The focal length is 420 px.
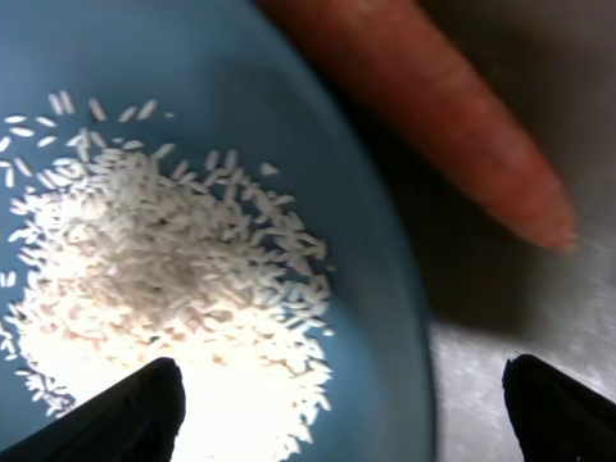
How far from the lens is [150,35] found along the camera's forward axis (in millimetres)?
112

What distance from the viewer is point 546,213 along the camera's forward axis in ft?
0.29

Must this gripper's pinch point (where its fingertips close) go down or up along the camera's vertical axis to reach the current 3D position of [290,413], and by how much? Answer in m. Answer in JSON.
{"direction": "down", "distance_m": 0.023}

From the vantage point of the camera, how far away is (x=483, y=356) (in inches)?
4.43

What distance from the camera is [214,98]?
0.375 ft

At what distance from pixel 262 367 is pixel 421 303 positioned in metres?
0.05

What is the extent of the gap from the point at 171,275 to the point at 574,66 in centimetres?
12.1

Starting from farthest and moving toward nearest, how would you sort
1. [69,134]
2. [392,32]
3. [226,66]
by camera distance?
1. [69,134]
2. [226,66]
3. [392,32]

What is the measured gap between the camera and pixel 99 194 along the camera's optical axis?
0.13 metres

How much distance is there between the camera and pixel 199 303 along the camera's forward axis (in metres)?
0.13

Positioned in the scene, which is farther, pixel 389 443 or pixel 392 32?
pixel 389 443

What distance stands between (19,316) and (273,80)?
0.13 meters

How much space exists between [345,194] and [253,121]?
0.03 meters

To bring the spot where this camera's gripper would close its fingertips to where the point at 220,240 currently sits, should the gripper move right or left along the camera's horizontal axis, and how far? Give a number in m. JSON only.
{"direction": "left", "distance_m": 0.032}

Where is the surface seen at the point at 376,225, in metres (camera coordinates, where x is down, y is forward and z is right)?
(-0.001, 0.108, 0.018)

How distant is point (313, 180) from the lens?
11.2cm

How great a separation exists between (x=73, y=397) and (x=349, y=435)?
4.05 inches

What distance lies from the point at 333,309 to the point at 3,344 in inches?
5.08

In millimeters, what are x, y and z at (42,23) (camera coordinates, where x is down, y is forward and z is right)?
(-56, 118, -72)

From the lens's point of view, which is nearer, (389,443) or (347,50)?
(347,50)

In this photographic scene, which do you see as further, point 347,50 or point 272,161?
point 272,161

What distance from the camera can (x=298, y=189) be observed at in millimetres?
114

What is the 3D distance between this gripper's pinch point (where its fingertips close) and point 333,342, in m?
0.03

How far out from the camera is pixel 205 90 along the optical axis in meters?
0.12

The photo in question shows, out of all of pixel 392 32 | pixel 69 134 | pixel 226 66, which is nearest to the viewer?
pixel 392 32

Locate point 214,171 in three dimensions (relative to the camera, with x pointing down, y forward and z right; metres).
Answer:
(-0.017, 0.121, -0.026)

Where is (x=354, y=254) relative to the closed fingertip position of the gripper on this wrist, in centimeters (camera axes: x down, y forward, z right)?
(-2.8, 1.8, 0.6)
